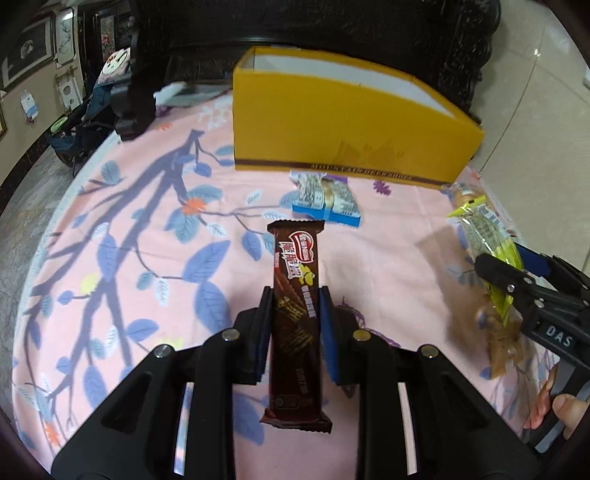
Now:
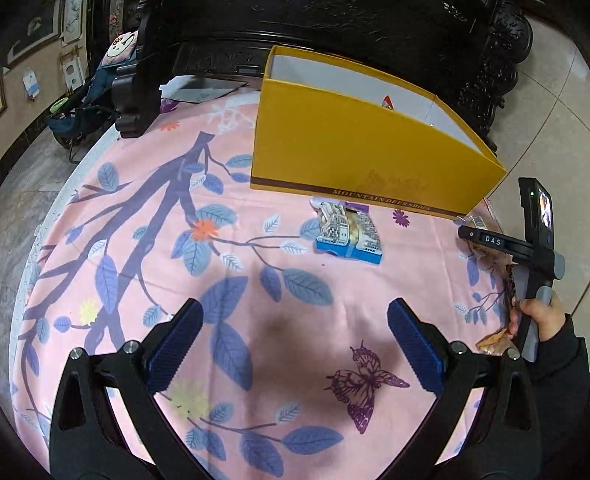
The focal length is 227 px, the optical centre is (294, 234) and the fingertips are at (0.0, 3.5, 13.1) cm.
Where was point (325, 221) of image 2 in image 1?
[302, 190]
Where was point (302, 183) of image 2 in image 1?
[280, 161]
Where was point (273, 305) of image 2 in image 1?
[253, 264]
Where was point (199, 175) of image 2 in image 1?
[190, 164]
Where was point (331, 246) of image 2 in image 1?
[308, 210]
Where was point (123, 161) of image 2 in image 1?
[123, 158]
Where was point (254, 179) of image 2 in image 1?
[237, 161]
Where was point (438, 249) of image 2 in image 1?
[424, 216]
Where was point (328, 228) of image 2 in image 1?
[303, 193]
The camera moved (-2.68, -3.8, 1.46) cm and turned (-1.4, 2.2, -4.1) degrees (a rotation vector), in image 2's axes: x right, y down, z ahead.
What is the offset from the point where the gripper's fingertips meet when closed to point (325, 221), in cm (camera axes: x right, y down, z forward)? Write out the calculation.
In image 1: (302, 190)
Lens distortion: small
Corrected for the turn = (302, 190) rotated by (1.4, -2.2, 4.1) degrees = (297, 185)
Parallax in y = 185 - 221 = -36 px
Pixels from centre = 185 - 234 = -49 px
Depth = (focal length * move down - pixels from centre * move ahead) / parallax = (227 * (-3.8) - (-49) * 1.46) / (-36) = (-862.6 - (-71.54)) / (-36) = -791.06 / (-36) = 22.0 cm
Right of the camera = (x - centre x) * depth / focal length = (325 - 294) * 22.0 / 227 = 3.0 cm
Down from the camera = (y - centre y) * depth / focal length = (221 - 234) * 22.0 / 227 = -1.3 cm
Offset = (right, down, depth) - fingertips = (3.0, -1.3, 22.0) - (0.0, 3.5, 13.1) = (3.0, -4.8, 8.9) cm
Would the fingertips close on that exact spot? no
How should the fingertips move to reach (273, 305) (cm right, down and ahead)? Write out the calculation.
In image 1: (253, 264)
Lens distortion: small
Corrected for the turn = (253, 264) rotated by (1.4, -2.2, 4.1) degrees = (242, 255)
Parallax in y = 255 - 305 = -50 px
Pixels from centre = 255 - 234 = 21 px
Depth = (focal length * move down - pixels from centre * move ahead) / parallax = (227 * (-3.8) - 21 * 1.46) / (-50) = (-862.6 - 30.66) / (-50) = -893.26 / (-50) = 17.9 cm
Right of the camera: about -1.7 cm
Down from the camera: about 5.8 cm
Offset = (right, down, depth) - fingertips = (-1.7, 5.8, 17.9) - (0.0, 3.5, 13.1) = (-1.7, 2.3, 4.8) cm
Would the fingertips close on that exact spot? no
